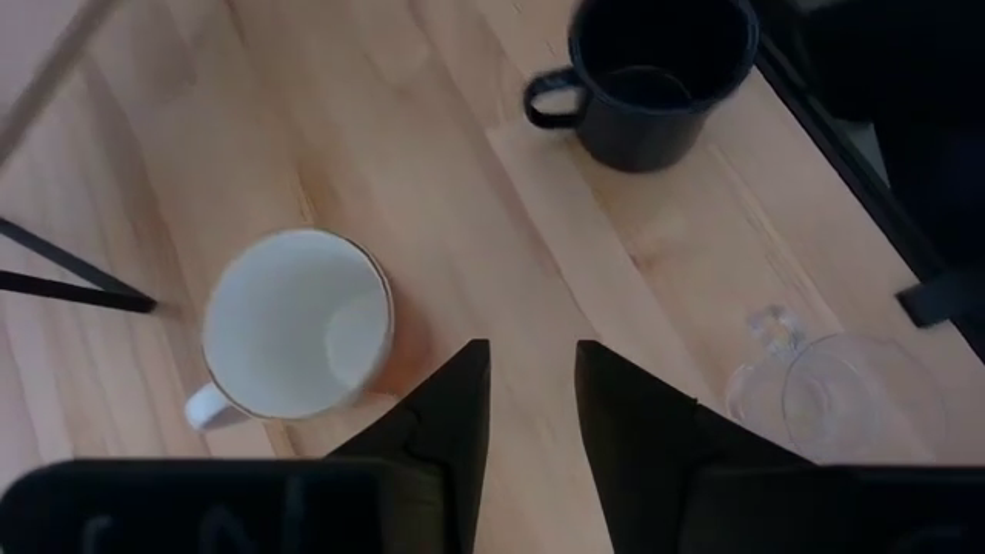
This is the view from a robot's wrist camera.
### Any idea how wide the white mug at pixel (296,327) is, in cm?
9.4

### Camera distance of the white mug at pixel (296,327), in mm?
235

